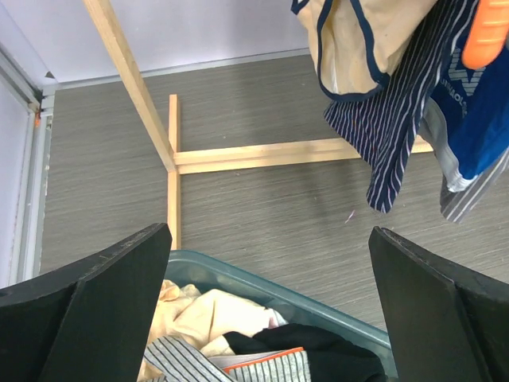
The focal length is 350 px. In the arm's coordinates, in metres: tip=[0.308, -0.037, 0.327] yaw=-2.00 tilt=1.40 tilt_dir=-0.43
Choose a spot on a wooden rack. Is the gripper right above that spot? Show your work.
Wooden rack: at (260, 155)
Spot straight below the gripper: (266, 326)
Gap right in the picture ≈ -0.011 m
Gap up in the picture ≈ 0.240 m
Picture right, in the arm's axes = (cos(yaw), sin(yaw)) = (cos(-2.00), sin(-2.00)) = (-0.416, -0.909)
Picture up, in the arm's axes = (-sin(yaw), cos(yaw)) = (0.909, -0.416)
Move = gap right × picture right + gap up × picture up = -0.011 × (-0.416, -0.909) + 0.240 × (0.909, -0.416) = (0.223, -0.090) m
Goal = tip + move = (0.308, -0.037) + (0.223, -0.090) = (0.531, -0.127) m
Distance to move = √(0.223² + (-0.090)²) = 0.240 m
Lined up (within 0.02 m)? 0.240 ≥ 0.02, so no
